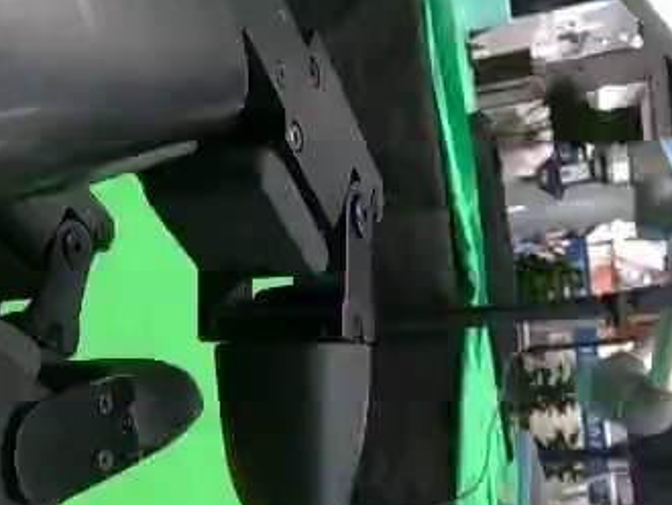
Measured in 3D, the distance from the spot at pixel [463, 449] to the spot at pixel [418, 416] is 67 mm.
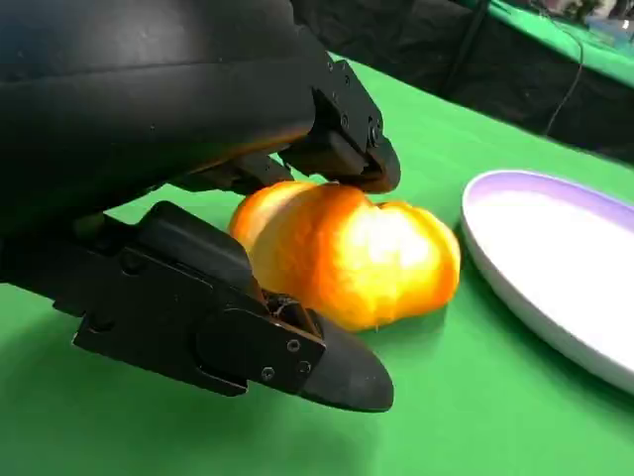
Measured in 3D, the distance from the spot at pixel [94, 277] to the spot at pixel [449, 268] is 126 mm.
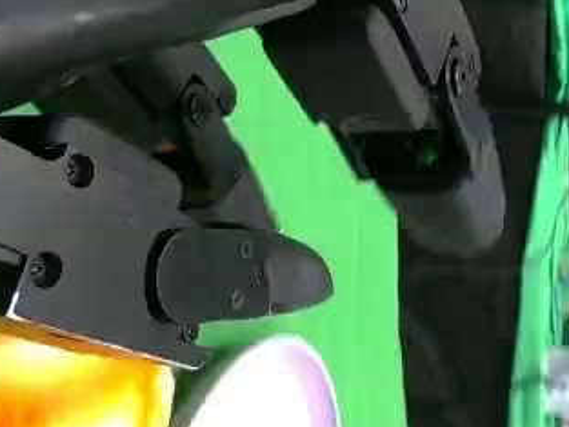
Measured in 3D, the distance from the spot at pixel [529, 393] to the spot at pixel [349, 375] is 619 mm.
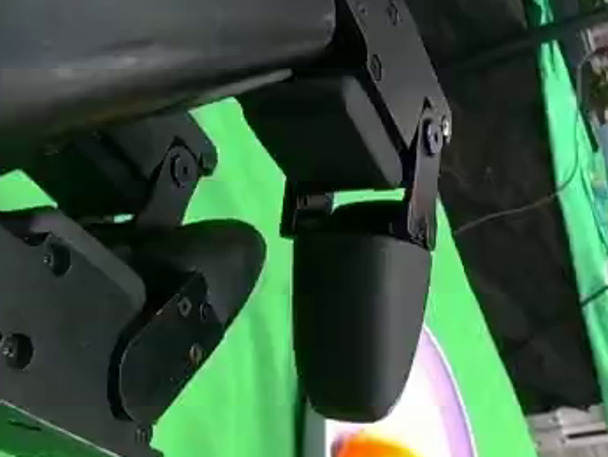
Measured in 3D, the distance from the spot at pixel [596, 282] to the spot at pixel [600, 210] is 165 mm.
